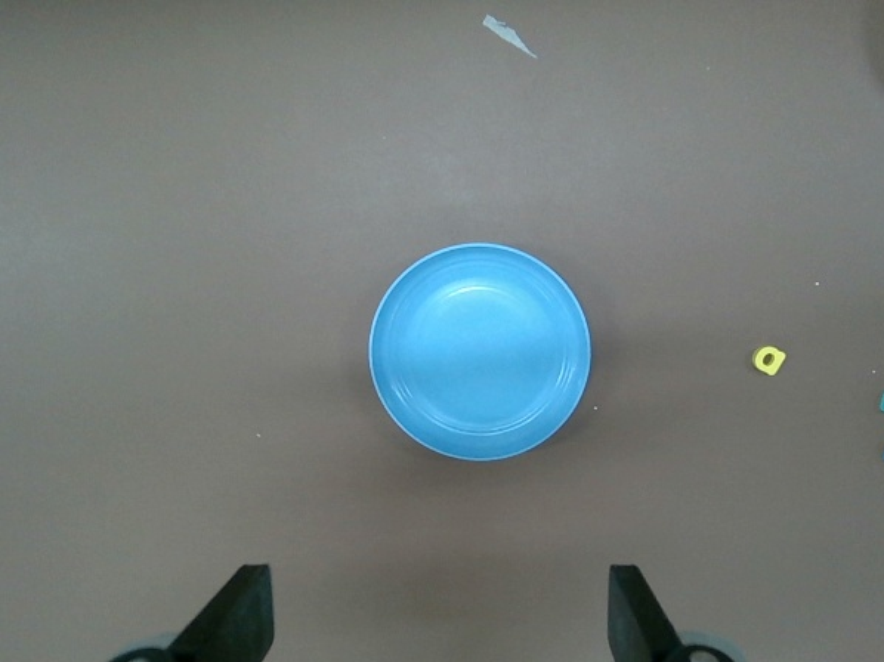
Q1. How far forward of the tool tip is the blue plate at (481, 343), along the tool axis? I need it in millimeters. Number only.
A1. 372

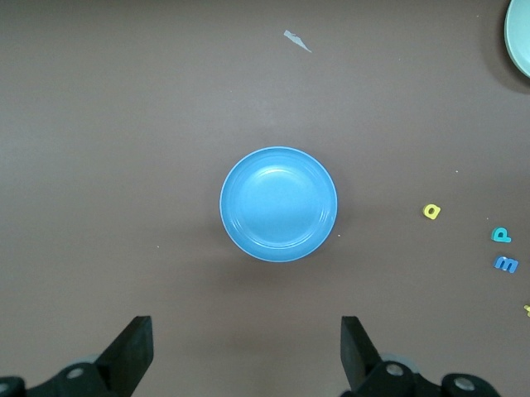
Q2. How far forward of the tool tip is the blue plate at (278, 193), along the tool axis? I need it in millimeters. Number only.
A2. 400

